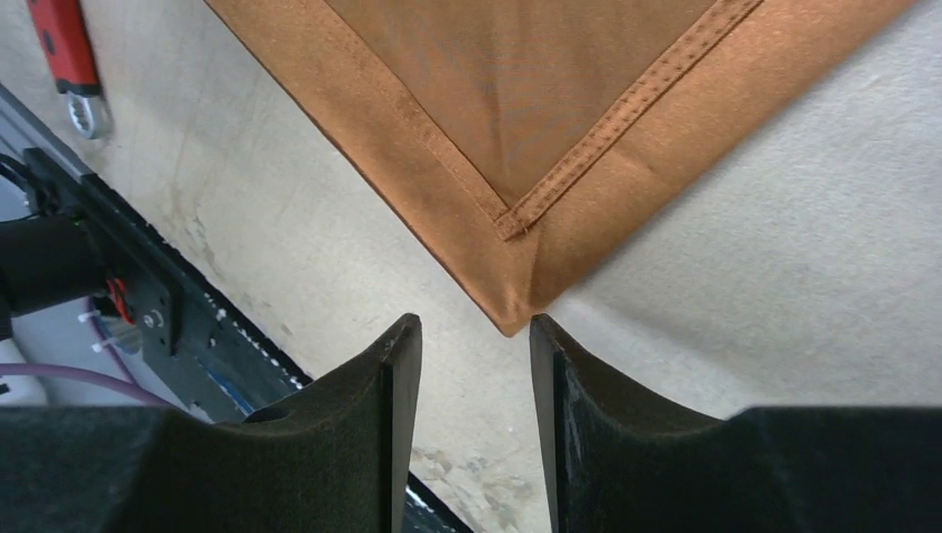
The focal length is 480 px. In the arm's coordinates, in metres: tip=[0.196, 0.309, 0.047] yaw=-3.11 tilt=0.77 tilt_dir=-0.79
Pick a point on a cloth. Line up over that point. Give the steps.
Cloth: at (528, 117)
Where the gripper would land: (524, 290)
Error right in the picture ≈ 0.001 m
Error up in the picture ≈ 0.059 m
Picture right, in the arm's axes = (cos(yaw), sin(yaw)) = (cos(-3.11), sin(-3.11)) = (-1.000, -0.032)
Picture up, in the arm's axes = (-sin(yaw), cos(yaw)) = (0.032, -1.000)
Move = error right · picture right + error up · picture up = 0.001 · (-1.000, -0.032) + 0.059 · (0.032, -1.000) = (0.001, -0.059) m
Goal = tip + move = (0.196, 0.309) + (0.001, -0.059) = (0.197, 0.250) m
Distance to move = √(0.001² + (-0.059)²) = 0.059 m
Lined up already (within 0.02 m)? 0.059 ≥ 0.02, so no
